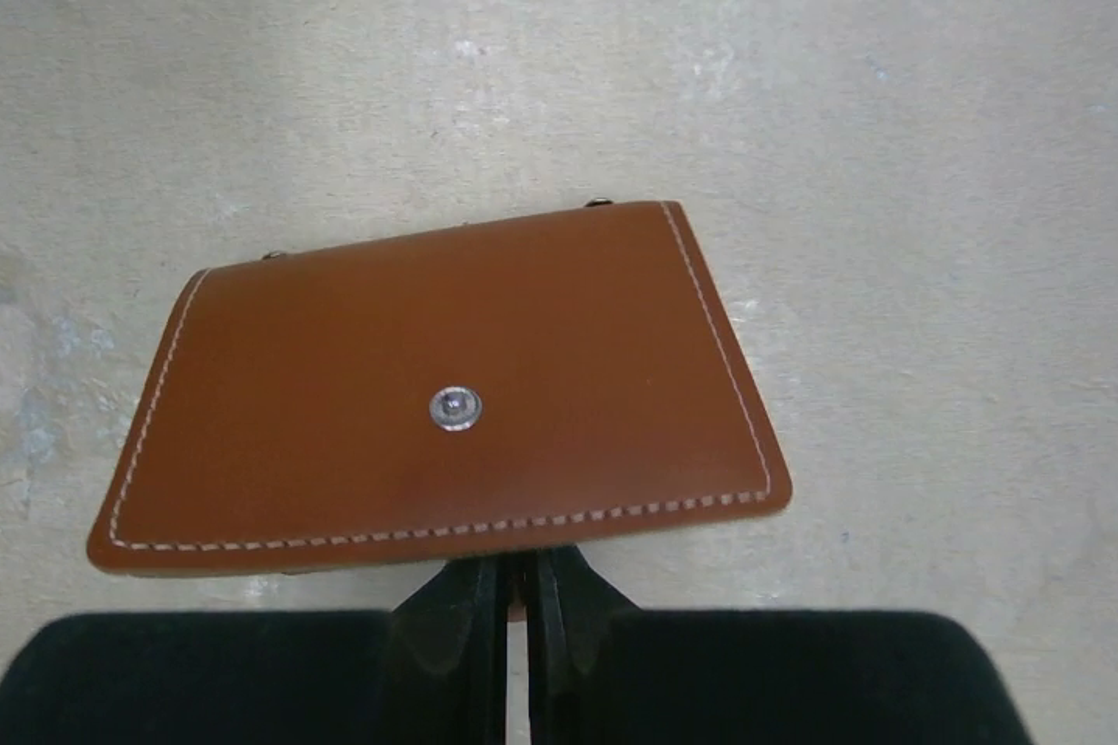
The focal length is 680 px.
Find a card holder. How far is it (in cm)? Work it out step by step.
Position in the image: (448, 397)
Edge pixels: (128, 439), (739, 352)
Apparent span = √((739 - 128)² + (439 - 352)²) = 617 px
Real span ≈ 9.9 cm
Distance from the camera = focal length · real span / apparent span = 680 · 9.9 / 617 = 10.9 cm
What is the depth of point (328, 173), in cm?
15.8
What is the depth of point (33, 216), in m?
0.15
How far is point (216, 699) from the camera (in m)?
0.03
